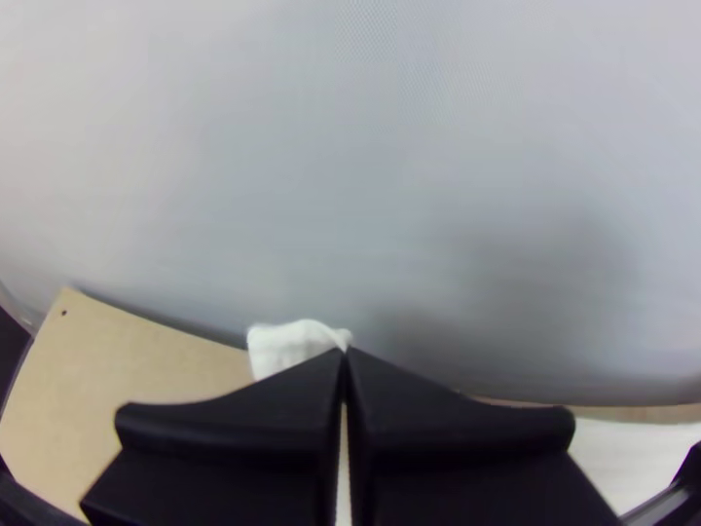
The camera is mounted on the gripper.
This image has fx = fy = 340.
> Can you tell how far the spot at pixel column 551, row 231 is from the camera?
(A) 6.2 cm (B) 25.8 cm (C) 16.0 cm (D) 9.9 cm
(C)
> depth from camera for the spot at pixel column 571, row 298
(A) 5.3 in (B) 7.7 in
(B)
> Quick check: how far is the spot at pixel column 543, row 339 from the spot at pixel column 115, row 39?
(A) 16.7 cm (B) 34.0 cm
(B)
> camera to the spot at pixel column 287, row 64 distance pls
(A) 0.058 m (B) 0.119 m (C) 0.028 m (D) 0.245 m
(B)
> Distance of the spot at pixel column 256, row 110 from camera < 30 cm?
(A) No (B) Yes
(B)
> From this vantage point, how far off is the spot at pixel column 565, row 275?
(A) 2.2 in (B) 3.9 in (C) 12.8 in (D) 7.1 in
(D)
